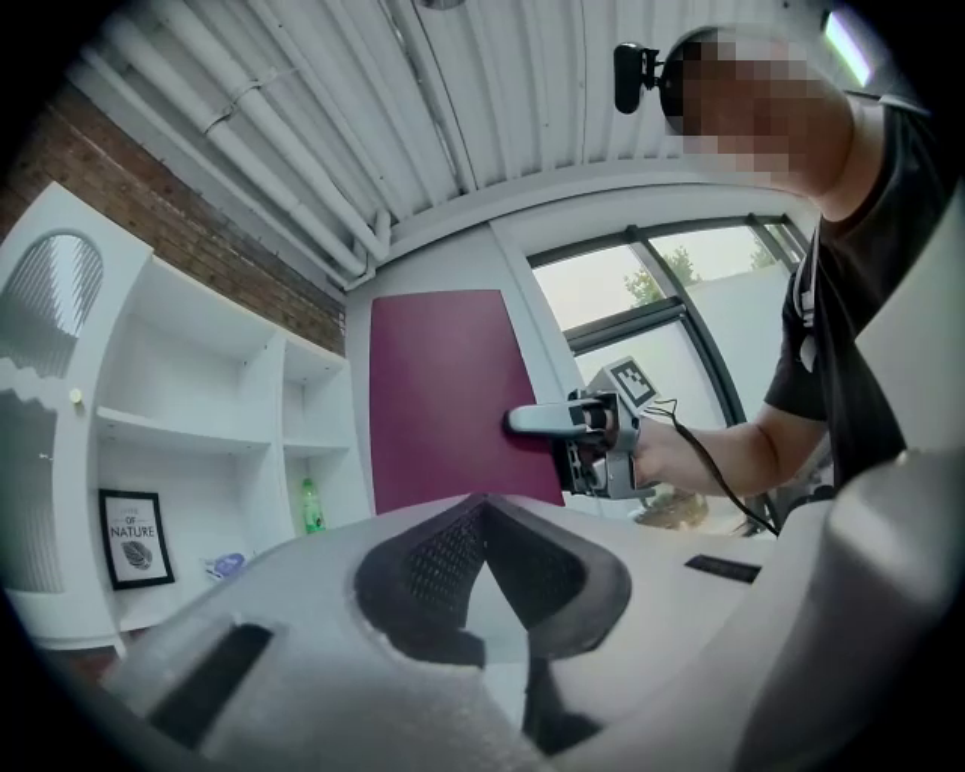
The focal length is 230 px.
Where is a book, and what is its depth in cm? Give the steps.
Pixel: (445, 400)
Edges: (369, 404), (533, 396)
Size in the image = √((533 − 369)² + (404 − 396)²) = 164 px
Actual size ≈ 15.8 cm
Depth = focal length × actual size ÷ size in the image = 230 × 15.8 ÷ 164 = 22.2 cm
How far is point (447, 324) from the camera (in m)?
0.253
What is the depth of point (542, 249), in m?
1.492
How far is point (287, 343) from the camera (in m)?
0.560
